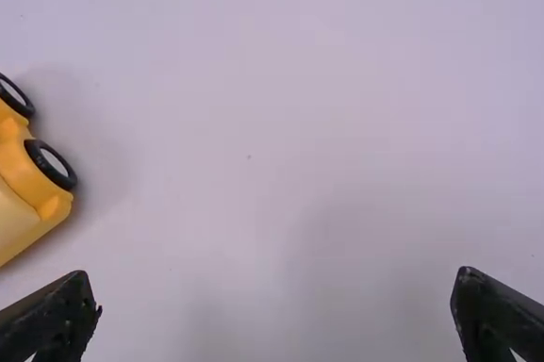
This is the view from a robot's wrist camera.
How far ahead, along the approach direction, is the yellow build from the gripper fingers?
5.3 centimeters

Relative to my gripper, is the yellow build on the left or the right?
left

